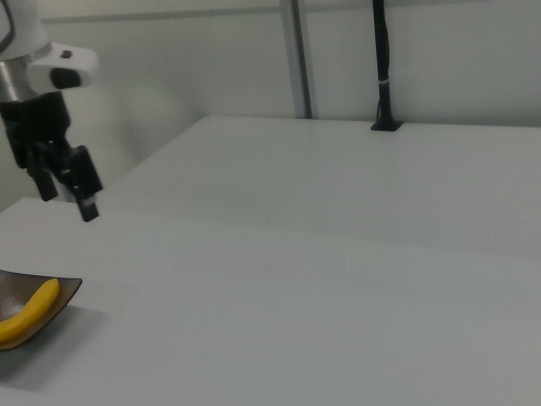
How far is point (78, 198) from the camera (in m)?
0.83
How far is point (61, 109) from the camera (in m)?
0.79
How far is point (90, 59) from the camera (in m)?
0.77
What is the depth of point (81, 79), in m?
0.75
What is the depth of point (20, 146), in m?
0.87
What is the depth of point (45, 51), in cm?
74.7
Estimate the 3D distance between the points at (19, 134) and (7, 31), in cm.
13.8
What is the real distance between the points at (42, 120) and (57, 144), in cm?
3.5
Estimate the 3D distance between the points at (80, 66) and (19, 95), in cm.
7.5
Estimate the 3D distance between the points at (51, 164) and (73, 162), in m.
0.04
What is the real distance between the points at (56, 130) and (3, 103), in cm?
6.5
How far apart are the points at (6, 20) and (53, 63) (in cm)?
7.2
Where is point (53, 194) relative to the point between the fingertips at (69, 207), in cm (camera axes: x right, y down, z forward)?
-3.1, -2.0, 2.3
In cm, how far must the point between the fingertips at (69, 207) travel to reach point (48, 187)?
4.6
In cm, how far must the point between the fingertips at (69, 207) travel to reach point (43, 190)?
4.6
